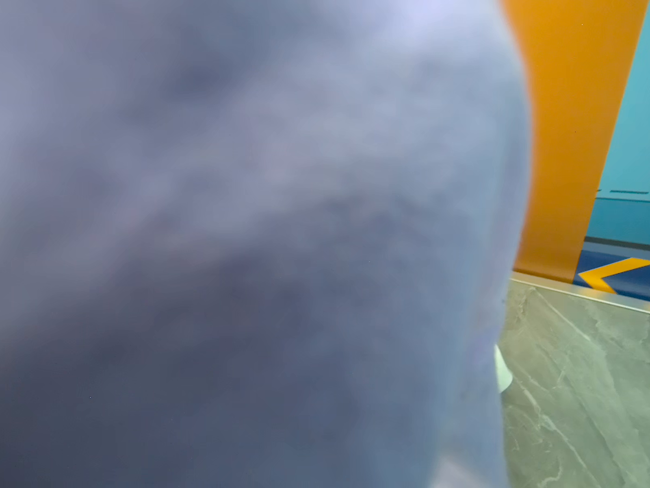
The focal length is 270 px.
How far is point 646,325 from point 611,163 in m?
0.22

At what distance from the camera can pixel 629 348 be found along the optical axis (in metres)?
0.34

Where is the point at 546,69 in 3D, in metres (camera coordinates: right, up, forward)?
(0.272, 0.200, 0.314)

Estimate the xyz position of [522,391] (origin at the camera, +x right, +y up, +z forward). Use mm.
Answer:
(262, -182, 352)

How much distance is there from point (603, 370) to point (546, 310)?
9.5 cm

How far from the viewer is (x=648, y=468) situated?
0.27m

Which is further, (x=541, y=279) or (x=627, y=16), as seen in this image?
(x=541, y=279)

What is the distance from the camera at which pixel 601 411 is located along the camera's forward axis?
31.1 centimetres

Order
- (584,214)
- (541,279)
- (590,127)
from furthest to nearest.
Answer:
(541,279) > (584,214) > (590,127)

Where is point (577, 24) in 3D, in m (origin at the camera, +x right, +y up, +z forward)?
(0.278, 0.225, 0.278)

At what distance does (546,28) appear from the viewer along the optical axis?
29.4 centimetres

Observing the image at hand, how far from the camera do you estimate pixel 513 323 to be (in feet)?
1.37

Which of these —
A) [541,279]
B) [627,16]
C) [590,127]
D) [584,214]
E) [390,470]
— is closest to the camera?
[390,470]

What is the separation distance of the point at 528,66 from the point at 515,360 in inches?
14.51

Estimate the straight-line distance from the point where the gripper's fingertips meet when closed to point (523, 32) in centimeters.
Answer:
42.6

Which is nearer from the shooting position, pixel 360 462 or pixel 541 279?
pixel 360 462

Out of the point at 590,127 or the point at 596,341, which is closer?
the point at 590,127

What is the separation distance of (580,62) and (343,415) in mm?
429

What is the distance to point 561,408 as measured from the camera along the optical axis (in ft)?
1.07

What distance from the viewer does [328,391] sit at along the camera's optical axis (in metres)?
0.10

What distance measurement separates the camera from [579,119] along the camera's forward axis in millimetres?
321

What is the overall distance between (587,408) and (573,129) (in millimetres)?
324

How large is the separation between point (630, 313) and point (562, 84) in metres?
0.32

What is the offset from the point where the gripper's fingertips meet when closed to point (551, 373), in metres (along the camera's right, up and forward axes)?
(0.300, -0.114, 0.258)

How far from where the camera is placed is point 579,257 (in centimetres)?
42.0

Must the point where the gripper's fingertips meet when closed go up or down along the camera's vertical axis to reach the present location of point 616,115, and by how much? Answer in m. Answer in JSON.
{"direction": "up", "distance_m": 0.190}

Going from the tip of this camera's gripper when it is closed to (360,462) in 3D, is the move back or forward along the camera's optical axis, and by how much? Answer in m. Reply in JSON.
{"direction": "back", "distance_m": 0.034}
